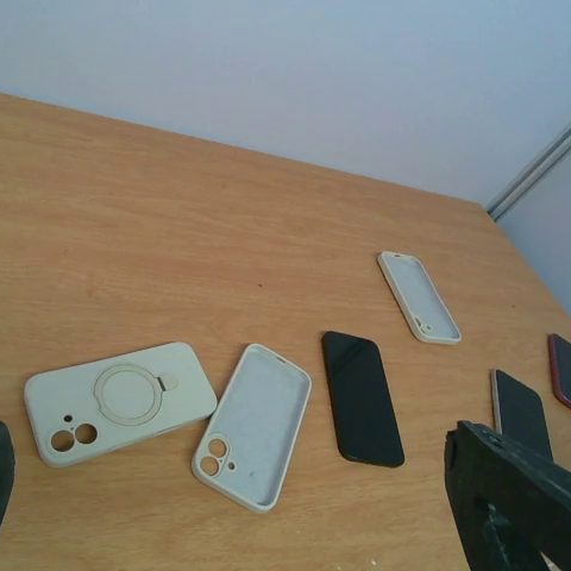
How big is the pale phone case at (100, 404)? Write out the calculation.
Actual span ≈ 14.9 cm
Edges: (32, 427), (202, 370)
Span in pixels = √((202 - 32)² + (427 - 370)²) = 179 px
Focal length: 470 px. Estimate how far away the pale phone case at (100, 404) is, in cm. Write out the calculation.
Depth = focal length · actual span / span in pixels = 470 · 14.9 / 179 = 39.1 cm
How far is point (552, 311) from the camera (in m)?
0.770
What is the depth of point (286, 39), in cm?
62.2
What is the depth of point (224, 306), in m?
0.503
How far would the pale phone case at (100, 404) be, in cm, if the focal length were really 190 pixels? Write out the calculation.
Depth = focal length · actual span / span in pixels = 190 · 14.9 / 179 = 15.8 cm
